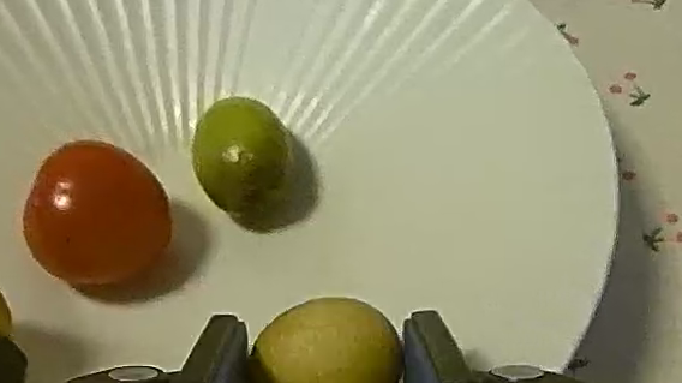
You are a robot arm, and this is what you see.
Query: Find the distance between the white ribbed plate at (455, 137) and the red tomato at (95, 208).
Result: The distance is about 9.3 cm.
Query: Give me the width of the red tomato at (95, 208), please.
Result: Something like 3.8 cm.
